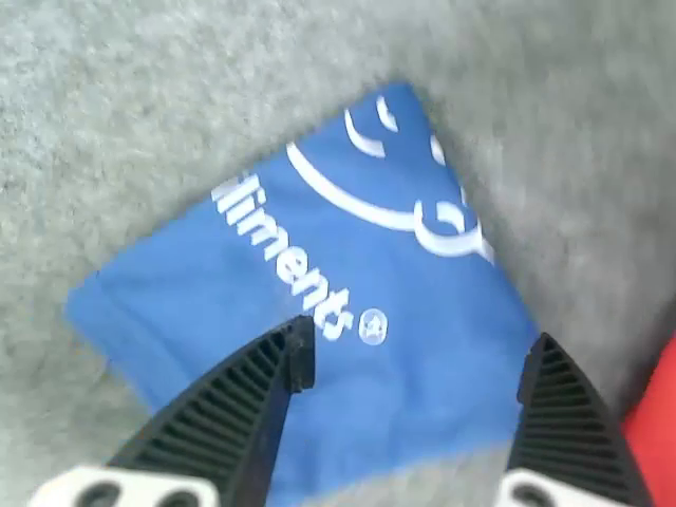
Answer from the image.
the point at (491, 318)-the point at (32, 333) closer to camera:
the point at (491, 318)
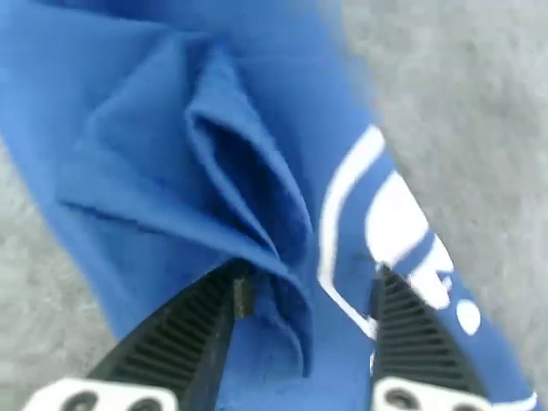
the point at (5, 70)-the point at (21, 179) closer to camera:
the point at (5, 70)
